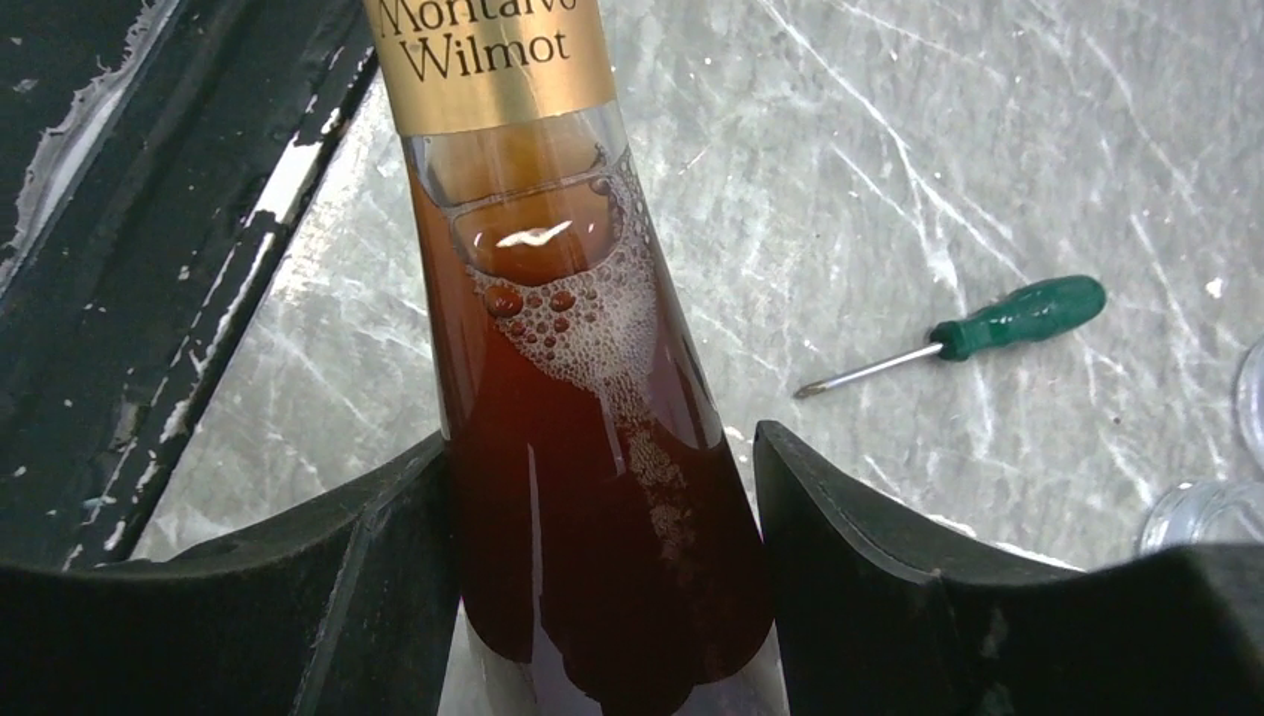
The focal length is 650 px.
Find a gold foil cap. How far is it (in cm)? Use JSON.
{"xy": [494, 63], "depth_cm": 7.6}
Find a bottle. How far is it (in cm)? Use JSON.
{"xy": [611, 567], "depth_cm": 10.3}
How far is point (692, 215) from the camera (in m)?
0.28
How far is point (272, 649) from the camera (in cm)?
6.5
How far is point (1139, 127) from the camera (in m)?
0.36
